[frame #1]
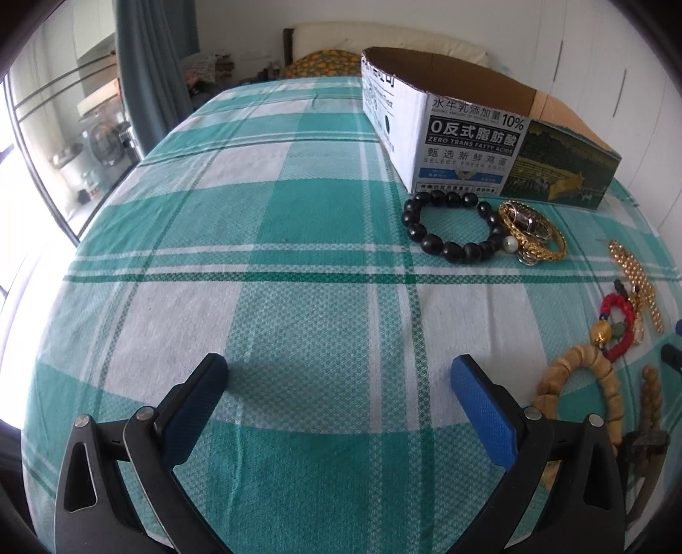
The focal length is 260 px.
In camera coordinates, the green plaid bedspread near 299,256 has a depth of 15 centimetres.
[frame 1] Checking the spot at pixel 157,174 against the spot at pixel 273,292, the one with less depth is the spot at pixel 273,292.
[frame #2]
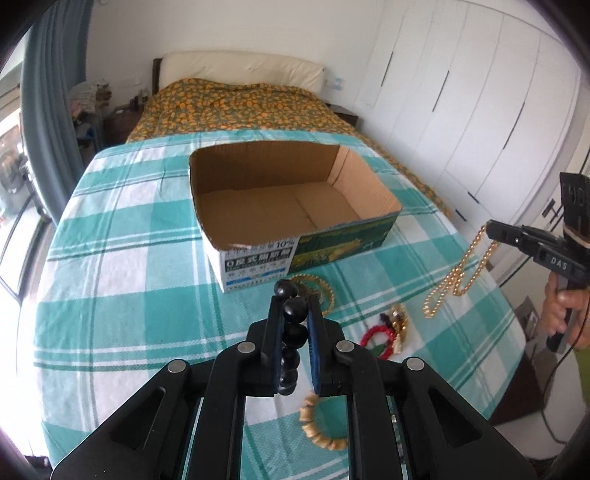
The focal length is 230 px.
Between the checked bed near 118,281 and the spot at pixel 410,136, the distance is 250 centimetres.
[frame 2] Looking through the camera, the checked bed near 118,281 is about 23 centimetres away.
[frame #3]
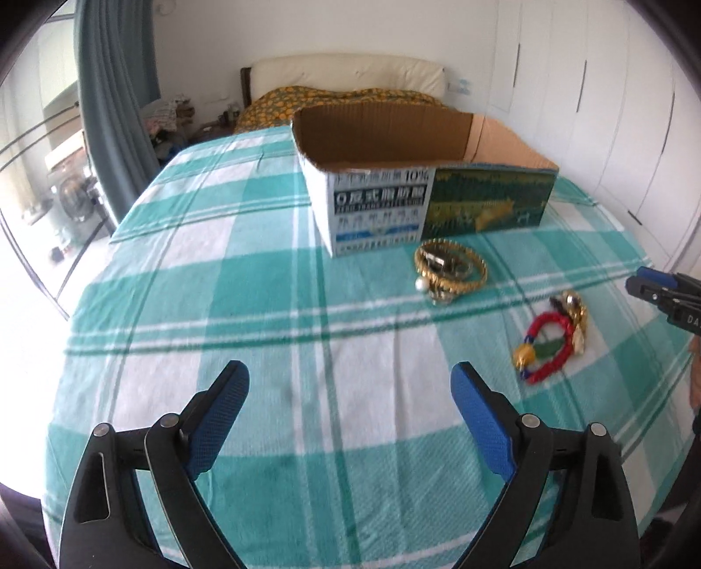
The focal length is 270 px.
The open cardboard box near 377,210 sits 21 centimetres from the camera.
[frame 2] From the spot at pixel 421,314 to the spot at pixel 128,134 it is 246 centimetres.
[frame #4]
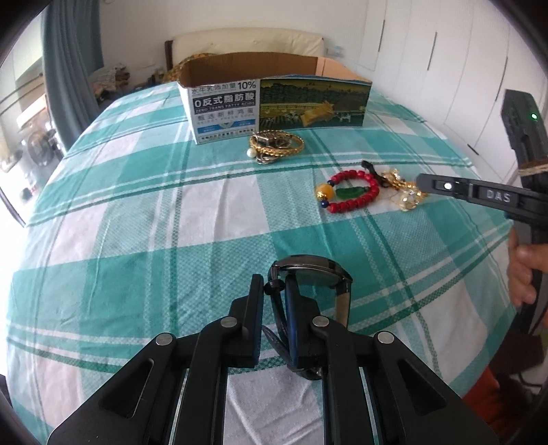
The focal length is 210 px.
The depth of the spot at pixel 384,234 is 17 centimetres.
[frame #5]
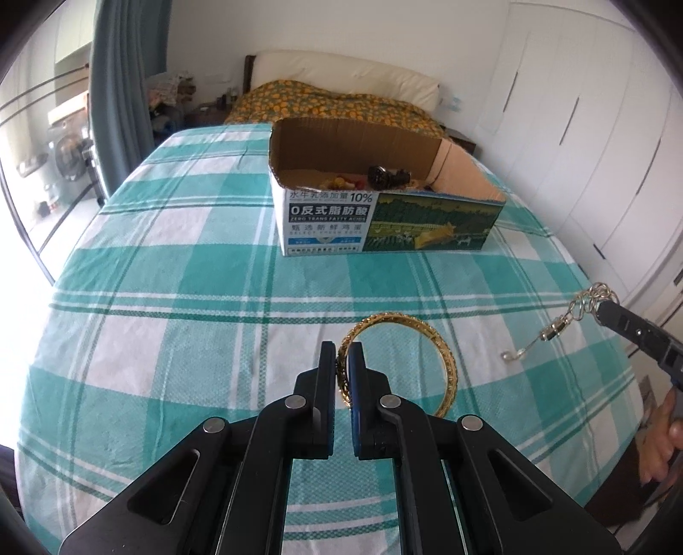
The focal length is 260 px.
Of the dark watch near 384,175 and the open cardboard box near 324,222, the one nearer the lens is the open cardboard box.
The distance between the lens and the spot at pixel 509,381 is 21 centimetres.
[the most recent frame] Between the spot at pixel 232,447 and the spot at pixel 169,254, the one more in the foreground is the spot at pixel 232,447.
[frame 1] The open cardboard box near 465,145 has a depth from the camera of 15 centimetres.
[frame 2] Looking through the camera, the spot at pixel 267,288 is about 28 centimetres away.
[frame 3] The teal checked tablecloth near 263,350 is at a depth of 18 centimetres.
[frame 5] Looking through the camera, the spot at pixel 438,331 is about 24 centimetres away.
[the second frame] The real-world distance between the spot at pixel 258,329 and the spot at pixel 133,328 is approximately 21 centimetres.
